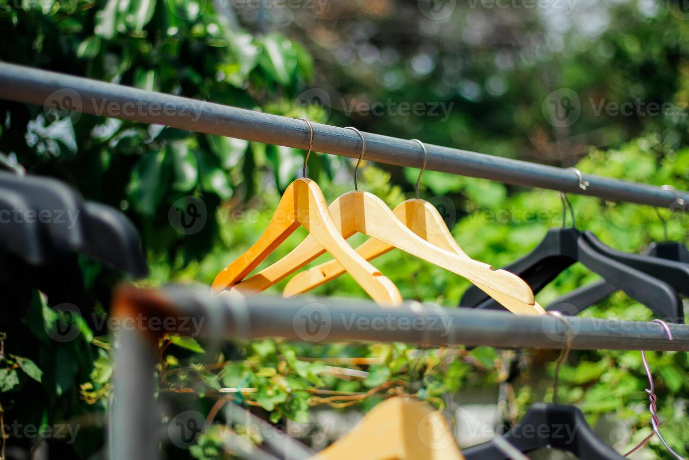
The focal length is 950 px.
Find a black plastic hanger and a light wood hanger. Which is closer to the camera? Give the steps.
Black plastic hanger: pixel (596, 262), depth ≈ 140.6 cm
Light wood hanger: pixel (394, 236), depth ≈ 119.8 cm
Comparison: 119.8 < 140.6
Answer: light wood hanger
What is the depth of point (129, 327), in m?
0.82
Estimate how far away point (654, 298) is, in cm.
128.9
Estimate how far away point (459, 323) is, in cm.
91.9
